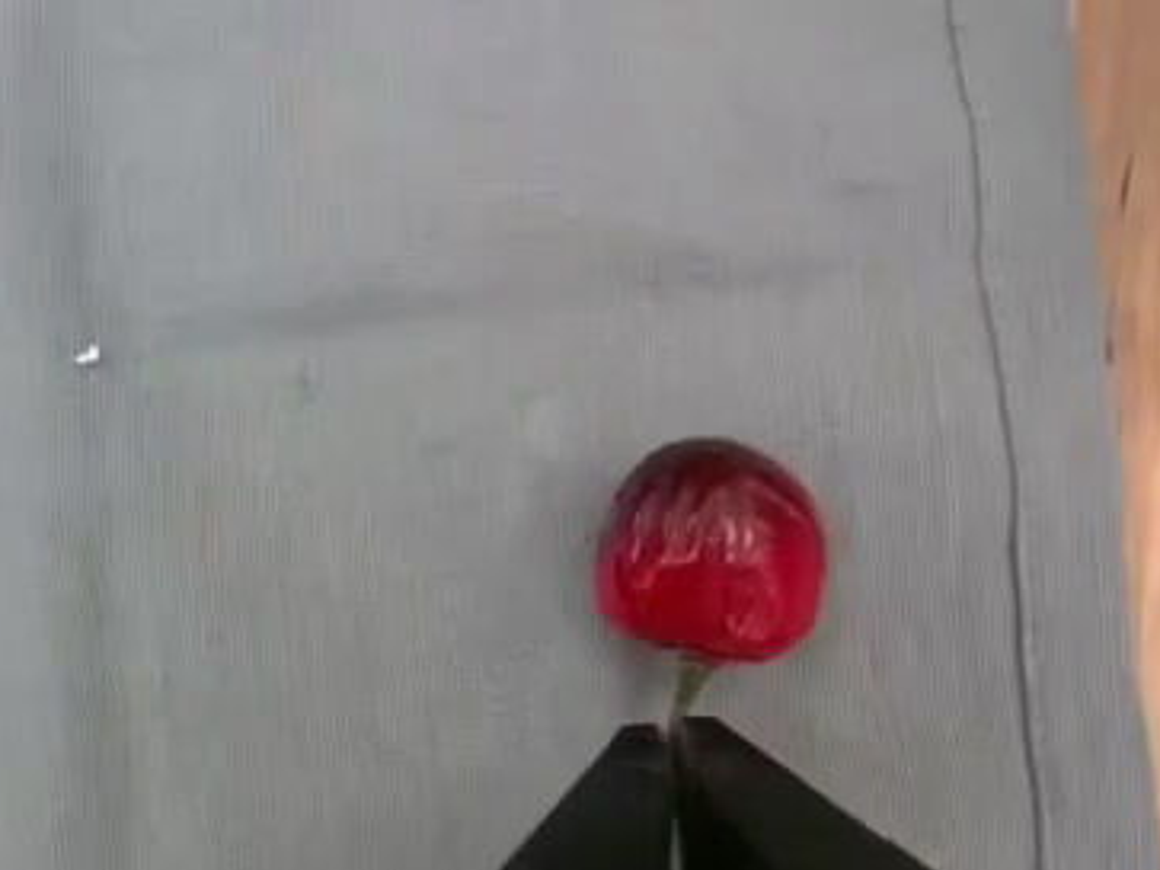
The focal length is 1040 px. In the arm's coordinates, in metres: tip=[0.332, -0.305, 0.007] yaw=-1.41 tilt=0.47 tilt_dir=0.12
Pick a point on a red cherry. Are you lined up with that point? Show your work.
Red cherry: at (711, 554)
Going straight down, the gripper lands at: (653, 760)
Gap right in the picture ≈ 0.005 m
Gap up in the picture ≈ 0.022 m
Picture right, in the arm's axes = (cos(yaw), sin(yaw)) = (cos(-1.41), sin(-1.41)) = (0.160, -0.987)
Picture up, in the arm's axes = (-sin(yaw), cos(yaw)) = (0.987, 0.160)
Move = gap right · picture right + gap up · picture up = 0.005 · (0.160, -0.987) + 0.022 · (0.987, 0.160) = (0.023, -0.001) m
Goal = tip + move = (0.332, -0.305) + (0.023, -0.001) = (0.355, -0.306) m
Length of the move = √(0.023² + (-0.001)²) = 0.023 m
Lined up (within 0.02 m)? 0.023 ≥ 0.02, so no
